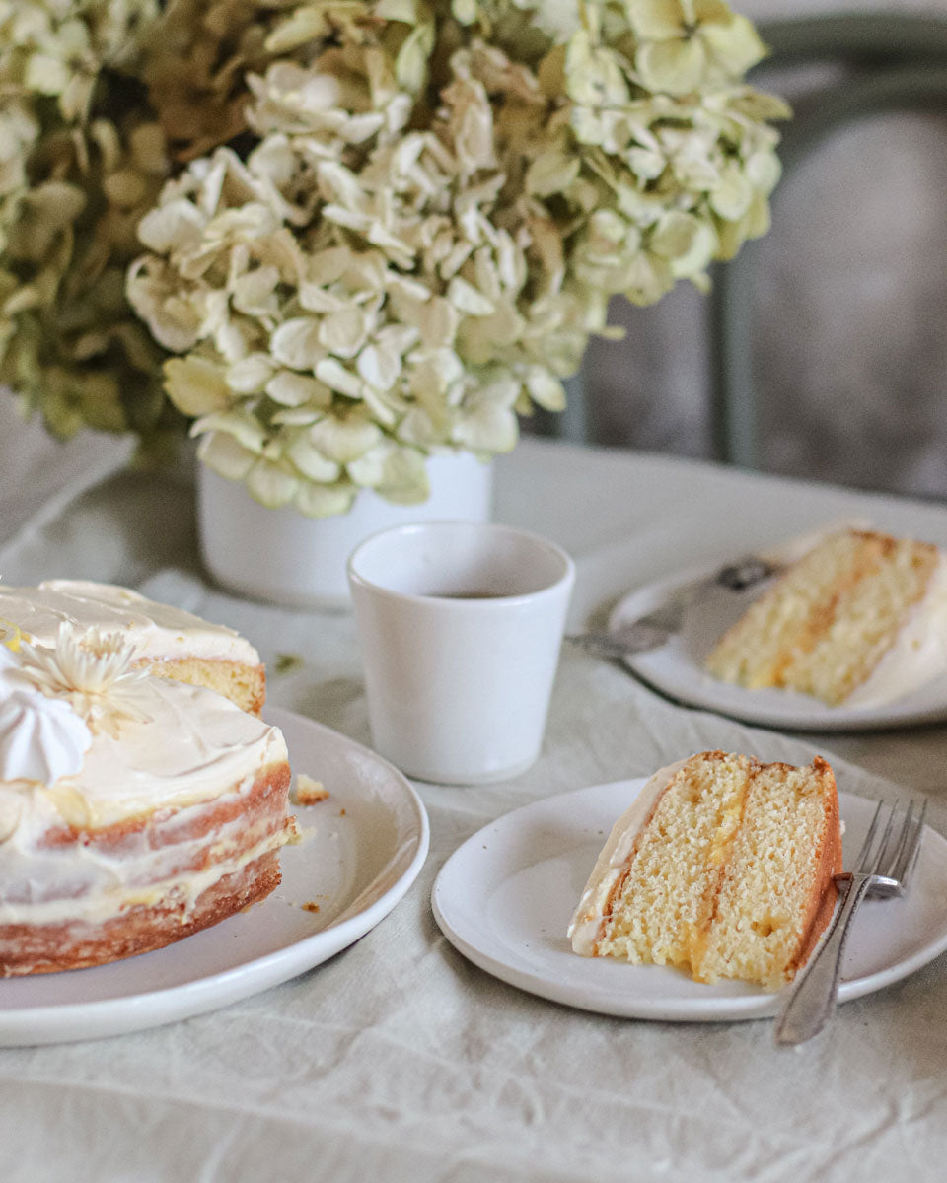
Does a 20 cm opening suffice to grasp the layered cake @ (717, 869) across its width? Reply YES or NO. YES
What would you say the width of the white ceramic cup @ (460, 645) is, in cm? My estimate is 7.5 cm.
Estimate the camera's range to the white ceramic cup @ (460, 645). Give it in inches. 27.0 in.
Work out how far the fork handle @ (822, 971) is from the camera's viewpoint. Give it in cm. 55.8 cm.
